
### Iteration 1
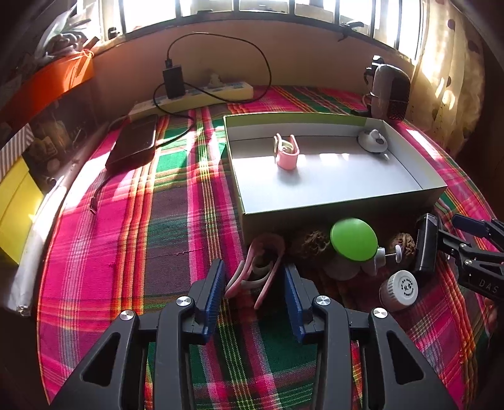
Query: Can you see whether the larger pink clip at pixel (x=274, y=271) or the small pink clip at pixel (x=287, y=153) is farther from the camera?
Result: The small pink clip

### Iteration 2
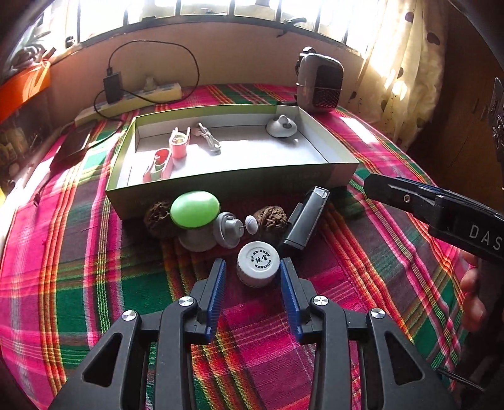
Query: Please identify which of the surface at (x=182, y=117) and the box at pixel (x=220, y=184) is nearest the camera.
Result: The box at pixel (x=220, y=184)
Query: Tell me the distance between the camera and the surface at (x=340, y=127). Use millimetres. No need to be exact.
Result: About 338 mm

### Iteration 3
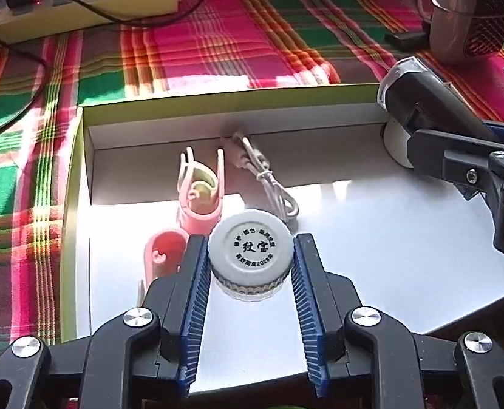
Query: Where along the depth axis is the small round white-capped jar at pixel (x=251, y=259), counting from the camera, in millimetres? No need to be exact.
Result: About 114 mm
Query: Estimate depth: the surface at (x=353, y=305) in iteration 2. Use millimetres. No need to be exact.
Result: About 121 mm
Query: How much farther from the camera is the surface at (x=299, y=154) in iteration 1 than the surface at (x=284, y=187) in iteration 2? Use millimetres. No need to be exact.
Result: 33 mm
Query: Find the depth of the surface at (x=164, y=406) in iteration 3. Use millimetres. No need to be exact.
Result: About 136 mm
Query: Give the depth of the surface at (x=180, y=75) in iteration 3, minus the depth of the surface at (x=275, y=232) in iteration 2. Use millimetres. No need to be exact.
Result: 122 mm
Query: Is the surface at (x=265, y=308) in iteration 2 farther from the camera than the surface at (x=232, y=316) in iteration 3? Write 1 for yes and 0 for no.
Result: 0
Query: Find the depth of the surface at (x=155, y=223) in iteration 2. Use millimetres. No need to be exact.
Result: About 122 mm
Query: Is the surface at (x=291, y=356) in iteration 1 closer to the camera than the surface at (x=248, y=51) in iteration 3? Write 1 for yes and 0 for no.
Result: 1
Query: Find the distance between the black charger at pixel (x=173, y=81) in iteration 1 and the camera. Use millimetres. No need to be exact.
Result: About 293 mm
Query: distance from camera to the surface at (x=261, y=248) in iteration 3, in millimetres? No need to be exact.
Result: About 116 mm
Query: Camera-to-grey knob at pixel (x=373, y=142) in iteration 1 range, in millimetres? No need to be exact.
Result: About 212 mm
